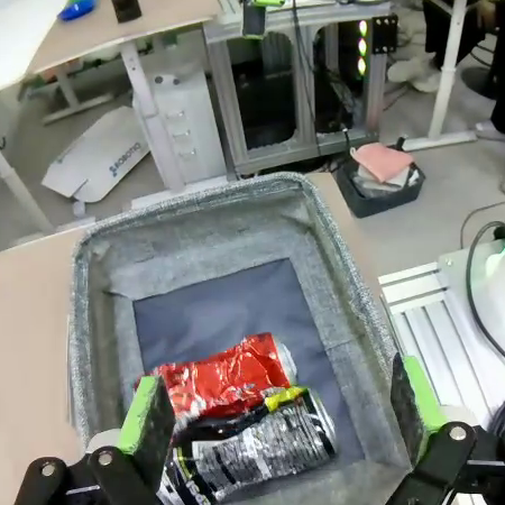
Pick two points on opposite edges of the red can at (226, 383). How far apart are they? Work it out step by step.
True size ≈ 4.9 cm
Edge pixels: (217, 354), (237, 414)
Apparent size = √((237 − 217)² + (414 − 354)²) = 63 px
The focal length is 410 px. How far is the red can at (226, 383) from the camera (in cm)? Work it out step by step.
Depth = focal length × true size ÷ apparent size = 410 × 4.9 ÷ 63 = 31.9 cm
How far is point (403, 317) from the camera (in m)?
0.51
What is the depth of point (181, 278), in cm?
39.0
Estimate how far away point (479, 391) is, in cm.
44.3
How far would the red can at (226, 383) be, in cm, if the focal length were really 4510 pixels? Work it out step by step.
Depth = focal length × true size ÷ apparent size = 4510 × 4.9 ÷ 63 = 350.8 cm
